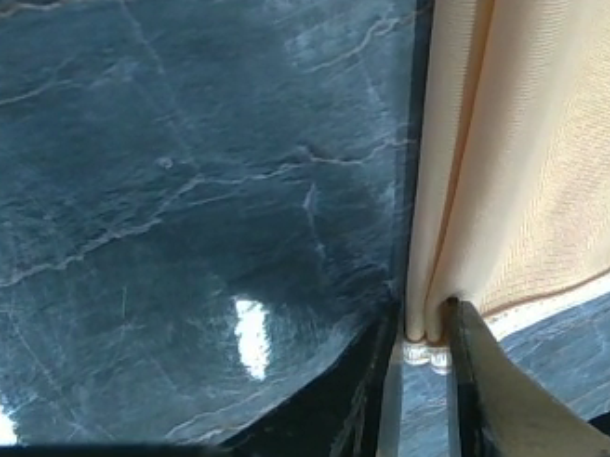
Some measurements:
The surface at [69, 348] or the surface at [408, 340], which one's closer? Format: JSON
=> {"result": "surface at [69, 348]"}
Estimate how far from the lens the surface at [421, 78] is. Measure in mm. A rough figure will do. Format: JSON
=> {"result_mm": 113}
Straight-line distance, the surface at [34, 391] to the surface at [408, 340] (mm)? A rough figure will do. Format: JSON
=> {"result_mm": 71}
